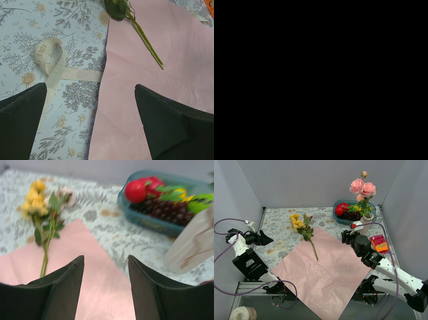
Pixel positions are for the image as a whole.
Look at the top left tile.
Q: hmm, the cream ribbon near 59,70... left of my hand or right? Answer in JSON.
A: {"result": "left"}
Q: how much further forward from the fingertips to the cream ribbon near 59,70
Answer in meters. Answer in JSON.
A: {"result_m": 0.10}
